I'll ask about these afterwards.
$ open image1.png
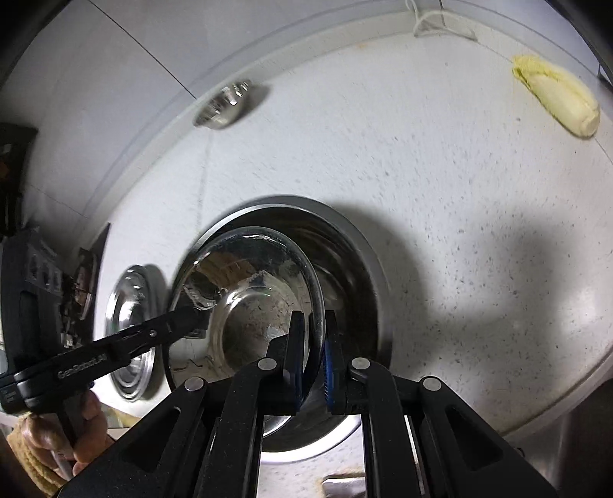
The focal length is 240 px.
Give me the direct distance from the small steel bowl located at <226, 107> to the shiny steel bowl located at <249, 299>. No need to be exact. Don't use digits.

thirty-eight centimetres

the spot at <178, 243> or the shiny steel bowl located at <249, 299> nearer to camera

the shiny steel bowl located at <249, 299>

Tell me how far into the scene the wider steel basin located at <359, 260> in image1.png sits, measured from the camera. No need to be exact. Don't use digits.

sixteen centimetres

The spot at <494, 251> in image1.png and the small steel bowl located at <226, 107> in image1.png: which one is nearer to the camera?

the spot at <494, 251> in image1.png

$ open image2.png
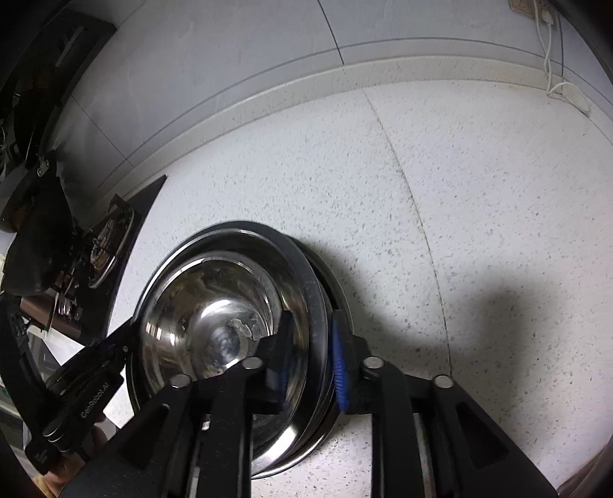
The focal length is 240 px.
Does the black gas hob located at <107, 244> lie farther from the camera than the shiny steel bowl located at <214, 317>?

yes

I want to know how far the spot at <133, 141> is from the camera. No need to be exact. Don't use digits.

forty-two centimetres

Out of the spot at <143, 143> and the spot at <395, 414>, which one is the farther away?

the spot at <143, 143>

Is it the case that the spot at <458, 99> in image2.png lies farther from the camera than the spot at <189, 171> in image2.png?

no

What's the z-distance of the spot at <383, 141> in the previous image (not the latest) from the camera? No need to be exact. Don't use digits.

twenty-one centimetres

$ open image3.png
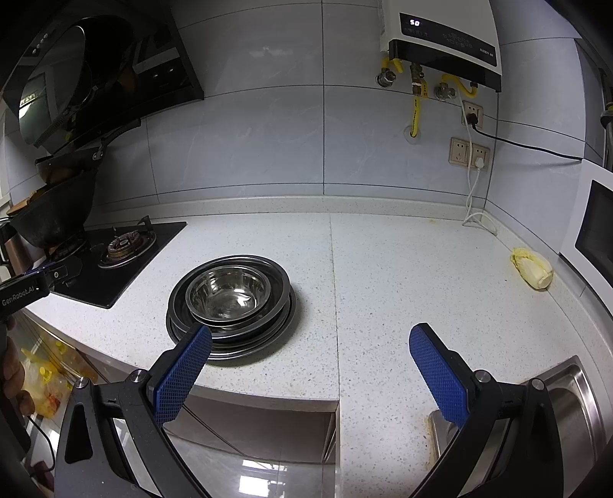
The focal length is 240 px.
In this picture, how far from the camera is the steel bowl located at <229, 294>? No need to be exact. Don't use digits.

thirty-six centimetres

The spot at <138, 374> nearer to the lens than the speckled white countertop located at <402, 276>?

yes

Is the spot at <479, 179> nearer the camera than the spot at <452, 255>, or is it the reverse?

the spot at <452, 255>

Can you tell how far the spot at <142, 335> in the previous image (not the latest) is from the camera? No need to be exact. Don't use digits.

sixteen centimetres

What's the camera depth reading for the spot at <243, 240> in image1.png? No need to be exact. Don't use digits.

eighteen centimetres

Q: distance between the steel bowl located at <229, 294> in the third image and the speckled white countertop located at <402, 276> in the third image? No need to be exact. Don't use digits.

thirty-one centimetres

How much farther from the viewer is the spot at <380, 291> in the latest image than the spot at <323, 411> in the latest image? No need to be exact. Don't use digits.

fourteen centimetres

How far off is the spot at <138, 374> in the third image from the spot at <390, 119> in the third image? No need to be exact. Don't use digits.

seventy centimetres

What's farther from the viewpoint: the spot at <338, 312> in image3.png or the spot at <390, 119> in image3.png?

the spot at <390, 119> in image3.png

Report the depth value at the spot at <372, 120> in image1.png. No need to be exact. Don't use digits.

twenty-three centimetres

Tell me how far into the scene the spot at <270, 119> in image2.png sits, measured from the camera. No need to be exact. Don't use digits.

thirty-eight centimetres

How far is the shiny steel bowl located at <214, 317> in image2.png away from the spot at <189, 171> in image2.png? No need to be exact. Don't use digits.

thirty-four centimetres

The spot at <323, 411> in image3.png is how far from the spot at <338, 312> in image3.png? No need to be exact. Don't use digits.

fifteen centimetres

